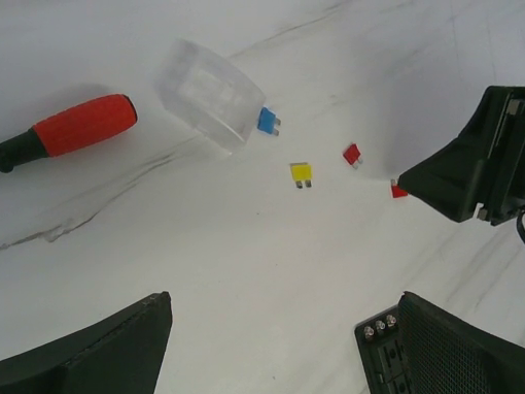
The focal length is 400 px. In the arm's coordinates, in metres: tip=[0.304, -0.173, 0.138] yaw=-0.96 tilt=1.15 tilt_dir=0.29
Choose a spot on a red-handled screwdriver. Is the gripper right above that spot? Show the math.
Red-handled screwdriver: at (97, 119)
Spot straight below the gripper: (155, 306)
Error right in the image: about -0.046 m
Error up in the image: about 0.105 m
Image right, in the arm's axes = (cos(yaw), sin(yaw)) = (cos(-0.96), sin(-0.96)) = (0.574, -0.819)
Image up, in the arm's axes = (-sin(yaw), cos(yaw)) = (0.819, 0.574)
Move = error right * image right + error up * image up = -0.046 * (0.574, -0.819) + 0.105 * (0.819, 0.574) = (0.060, 0.098) m
Goal = tip + move = (0.304, -0.173) + (0.060, 0.098) = (0.364, -0.075) m
Length of the move = sqrt(0.060^2 + 0.098^2) = 0.115 m
Lined up (within 0.02 m)? 0.115 >= 0.02, so no
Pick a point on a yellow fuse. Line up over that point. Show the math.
Yellow fuse: at (301, 170)
Spot straight below the gripper: (155, 306)
Error right in the image: about 0.115 m
Error up in the image: about 0.115 m
Image right, in the arm's axes = (cos(yaw), sin(yaw)) = (cos(-0.96), sin(-0.96)) = (0.574, -0.819)
Image up, in the arm's axes = (-sin(yaw), cos(yaw)) = (0.819, 0.574)
Move = error right * image right + error up * image up = 0.115 * (0.574, -0.819) + 0.115 * (0.819, 0.574) = (0.160, -0.028) m
Goal = tip + move = (0.304, -0.173) + (0.160, -0.028) = (0.464, -0.201) m
Length of the move = sqrt(0.160^2 + (-0.028)^2) = 0.162 m
Lined up before the move (within 0.02 m)? 0.162 >= 0.02, so no
